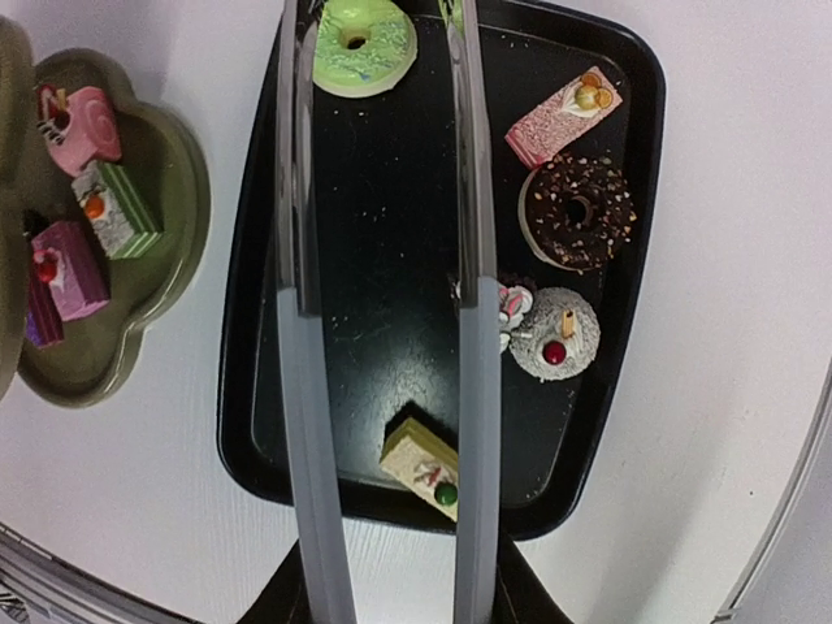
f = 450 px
Swinging the camera to the right, is the grey cupcake lost from view earlier or later than the middle of the current shot?
Answer: later
Moving sideways, through which edge could the grey cupcake leave the frame after the shorter trip: right or left?
Answer: right
Facing the camera, which way do I nudge the yellow bar so it gets nearer the chocolate doughnut at <577, 212>, my left or right?
Answer: left
Would pulling the chocolate doughnut at <577, 212> toward the green doughnut at <364, 43> mean dragging it to the right in the image?
Answer: no
